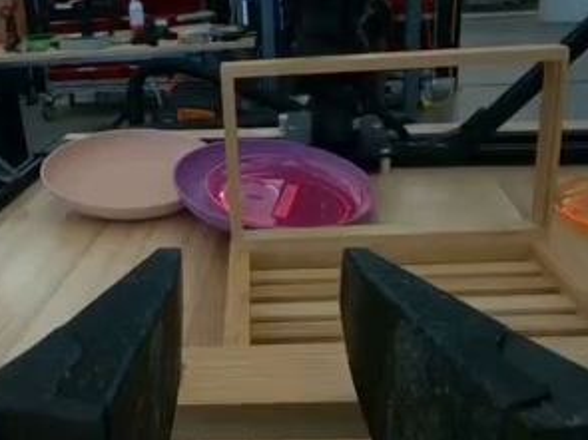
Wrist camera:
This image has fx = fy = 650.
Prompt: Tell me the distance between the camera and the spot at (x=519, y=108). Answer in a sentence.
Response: It's 748 mm away.

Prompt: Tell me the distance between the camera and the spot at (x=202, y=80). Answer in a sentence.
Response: It's 2456 mm away.

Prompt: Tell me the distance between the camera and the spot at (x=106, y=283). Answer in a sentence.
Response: It's 518 mm away.

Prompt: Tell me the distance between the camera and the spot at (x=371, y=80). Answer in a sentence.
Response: It's 733 mm away.

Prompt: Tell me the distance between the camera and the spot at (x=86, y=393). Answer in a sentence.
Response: It's 60 mm away.

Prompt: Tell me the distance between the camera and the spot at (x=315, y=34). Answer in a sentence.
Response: It's 643 mm away.

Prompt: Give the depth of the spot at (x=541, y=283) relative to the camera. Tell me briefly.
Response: 514 mm from the camera.

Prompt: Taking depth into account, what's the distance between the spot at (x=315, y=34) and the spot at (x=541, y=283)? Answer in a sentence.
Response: My estimate is 312 mm.

